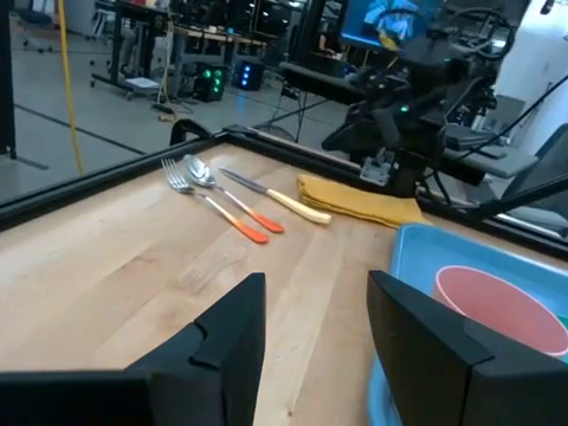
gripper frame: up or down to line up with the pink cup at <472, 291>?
Down
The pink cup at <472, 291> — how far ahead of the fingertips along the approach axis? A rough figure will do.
Approx. 16 centimetres
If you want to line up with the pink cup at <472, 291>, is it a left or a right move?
Right
